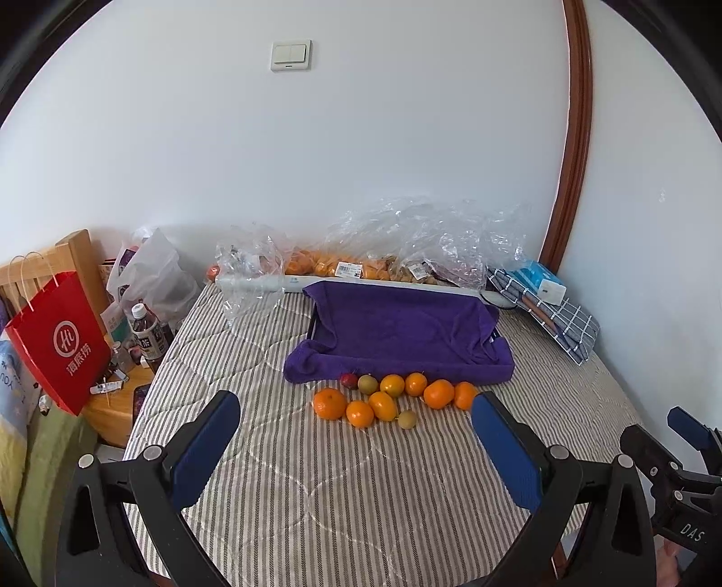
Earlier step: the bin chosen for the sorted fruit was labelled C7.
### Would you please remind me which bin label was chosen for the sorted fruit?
The bin chosen for the sorted fruit was labelled C7.

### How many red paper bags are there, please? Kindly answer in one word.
One

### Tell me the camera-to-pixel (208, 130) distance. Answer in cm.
47.7

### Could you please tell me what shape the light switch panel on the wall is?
Roughly square

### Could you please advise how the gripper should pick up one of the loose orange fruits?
Close the jaws gently around the fruit's sides so that it isn't squashed or sent rolling.

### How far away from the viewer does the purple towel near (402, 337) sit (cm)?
47.0

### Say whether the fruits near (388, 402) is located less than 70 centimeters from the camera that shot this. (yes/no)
Yes

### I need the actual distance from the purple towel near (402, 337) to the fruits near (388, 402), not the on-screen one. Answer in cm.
16.0

